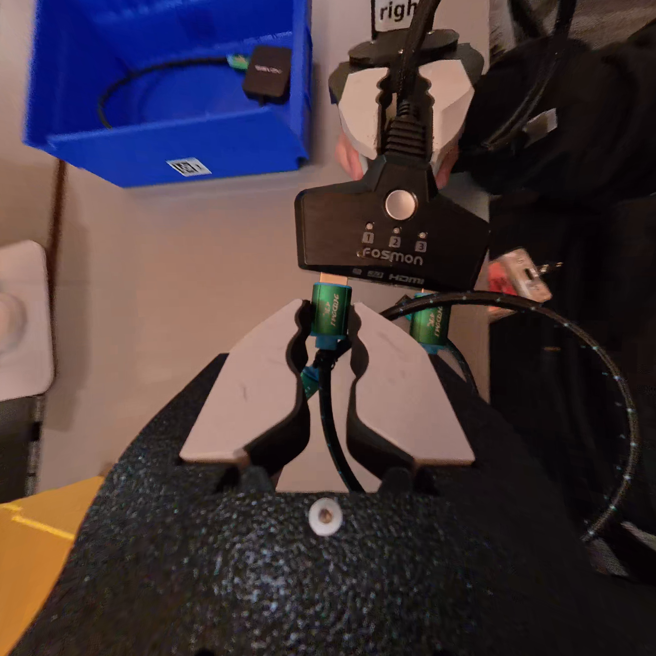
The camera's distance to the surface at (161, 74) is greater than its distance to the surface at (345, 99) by 8.9 inches.
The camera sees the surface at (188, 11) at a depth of 13.3 inches.
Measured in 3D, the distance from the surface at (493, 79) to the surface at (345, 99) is 7.1 inches.
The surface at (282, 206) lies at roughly 13.5 inches from the camera.
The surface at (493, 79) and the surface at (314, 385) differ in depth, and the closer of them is the surface at (314, 385).
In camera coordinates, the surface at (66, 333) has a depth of 15.2 inches.
